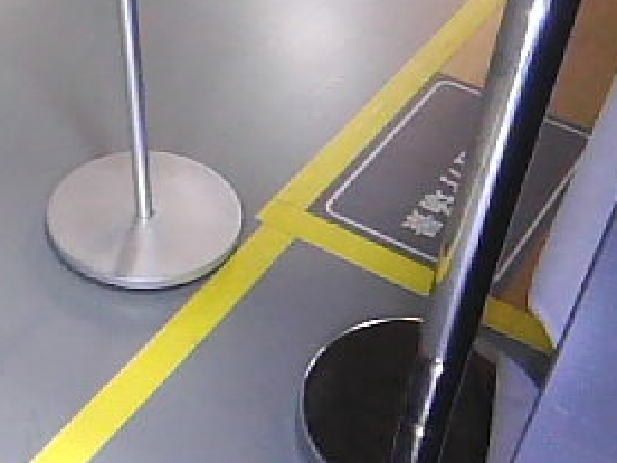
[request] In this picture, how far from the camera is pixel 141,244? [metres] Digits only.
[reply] 1.49
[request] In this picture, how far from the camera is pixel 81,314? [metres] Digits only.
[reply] 1.43
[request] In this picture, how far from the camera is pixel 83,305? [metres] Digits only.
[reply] 1.44
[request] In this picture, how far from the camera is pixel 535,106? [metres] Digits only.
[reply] 0.97
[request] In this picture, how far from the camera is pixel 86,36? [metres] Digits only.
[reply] 1.94
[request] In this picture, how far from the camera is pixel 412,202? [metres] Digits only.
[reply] 1.68
